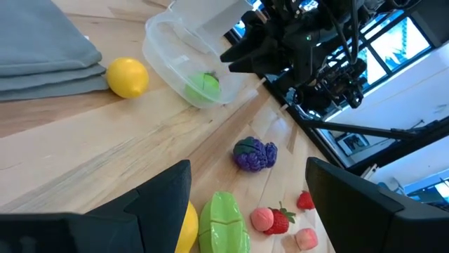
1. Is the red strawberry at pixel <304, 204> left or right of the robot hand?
right
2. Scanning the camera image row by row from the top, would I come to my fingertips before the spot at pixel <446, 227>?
yes
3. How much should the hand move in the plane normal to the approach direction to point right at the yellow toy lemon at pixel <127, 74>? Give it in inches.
4.5 in to the left, then 1.1 in up
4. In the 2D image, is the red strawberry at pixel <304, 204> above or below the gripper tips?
below
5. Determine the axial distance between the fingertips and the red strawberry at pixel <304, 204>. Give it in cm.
25.1 cm
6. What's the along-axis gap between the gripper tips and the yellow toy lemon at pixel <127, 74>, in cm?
14.7 cm
